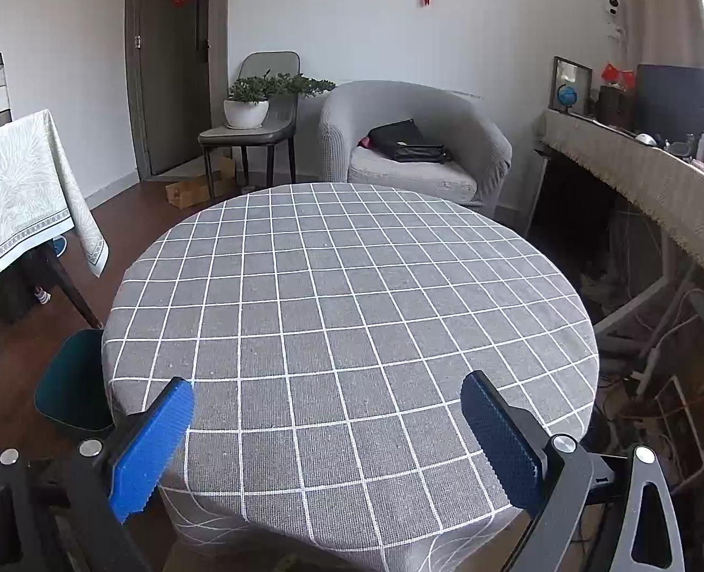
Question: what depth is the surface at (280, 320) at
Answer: About 25.8 centimeters

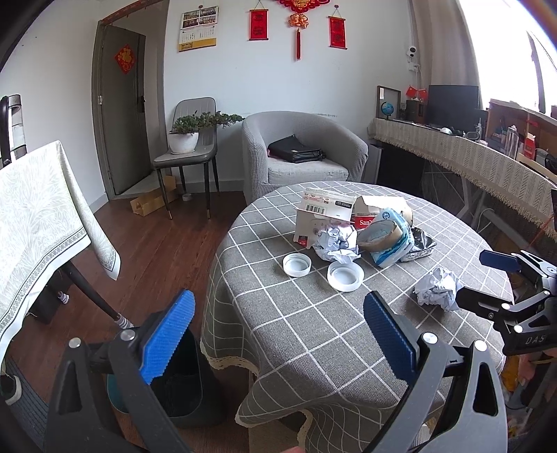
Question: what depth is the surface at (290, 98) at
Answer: About 142.6 centimeters

